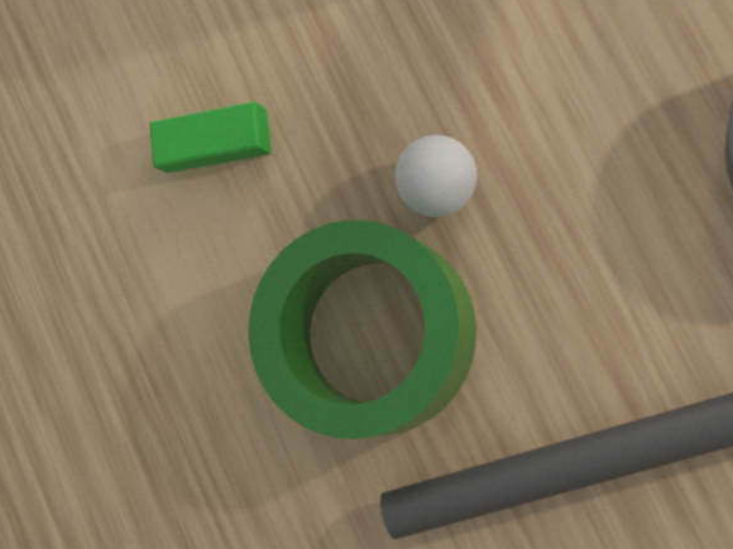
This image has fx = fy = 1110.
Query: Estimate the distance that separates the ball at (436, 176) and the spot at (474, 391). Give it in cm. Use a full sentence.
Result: The 3D distance between the ball at (436, 176) and the spot at (474, 391) comes to 11.7 centimetres.
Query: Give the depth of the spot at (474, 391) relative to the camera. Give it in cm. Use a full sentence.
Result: The distance between the lens and the spot at (474, 391) is 58.5 centimetres.
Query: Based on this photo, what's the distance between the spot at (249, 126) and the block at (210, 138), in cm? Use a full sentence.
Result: A straight line from the spot at (249, 126) to the block at (210, 138) would be 2.4 centimetres long.
